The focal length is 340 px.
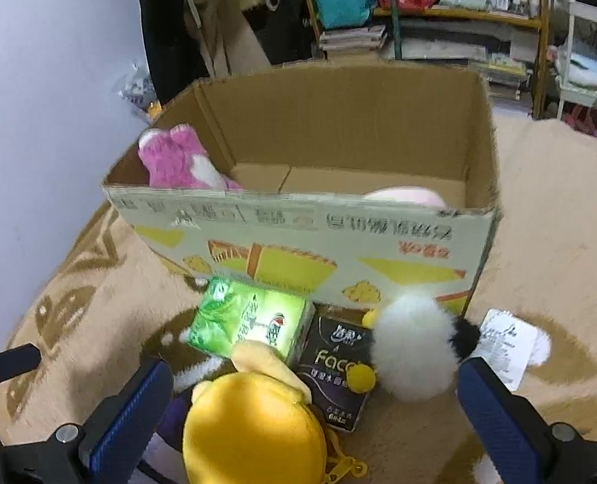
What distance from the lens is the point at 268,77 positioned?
10.24 inches

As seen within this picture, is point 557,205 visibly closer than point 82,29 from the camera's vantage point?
Yes

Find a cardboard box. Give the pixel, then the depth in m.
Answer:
[317,238], 0.172 m

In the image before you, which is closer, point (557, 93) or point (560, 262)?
point (560, 262)

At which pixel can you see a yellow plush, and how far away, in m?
(250, 448), 0.144 m

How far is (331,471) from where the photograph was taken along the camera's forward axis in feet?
0.505

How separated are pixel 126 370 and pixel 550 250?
358mm

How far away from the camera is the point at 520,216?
24.4cm

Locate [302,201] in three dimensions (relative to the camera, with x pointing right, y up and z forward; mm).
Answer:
(2, 18, 150)

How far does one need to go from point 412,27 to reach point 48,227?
1.312m

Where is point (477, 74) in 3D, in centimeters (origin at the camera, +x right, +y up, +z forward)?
(12.1, 11.9, 19.3)

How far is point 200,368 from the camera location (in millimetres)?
232

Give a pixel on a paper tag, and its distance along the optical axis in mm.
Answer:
(510, 343), 181 mm

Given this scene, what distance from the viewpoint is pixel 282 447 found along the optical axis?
144mm

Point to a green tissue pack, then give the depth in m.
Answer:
[250, 324], 0.210 m

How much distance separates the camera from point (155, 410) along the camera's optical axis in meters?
0.088

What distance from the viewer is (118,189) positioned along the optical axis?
0.199 metres

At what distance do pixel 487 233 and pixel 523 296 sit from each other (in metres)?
0.114

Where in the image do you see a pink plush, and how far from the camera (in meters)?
(176, 164), 0.235 meters

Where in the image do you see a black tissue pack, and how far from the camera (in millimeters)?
(339, 366), 190 millimeters

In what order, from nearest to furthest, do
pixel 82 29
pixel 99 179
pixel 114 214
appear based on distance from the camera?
pixel 114 214 → pixel 82 29 → pixel 99 179

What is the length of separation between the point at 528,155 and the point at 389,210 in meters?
0.264

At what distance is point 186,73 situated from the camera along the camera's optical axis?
0.929m
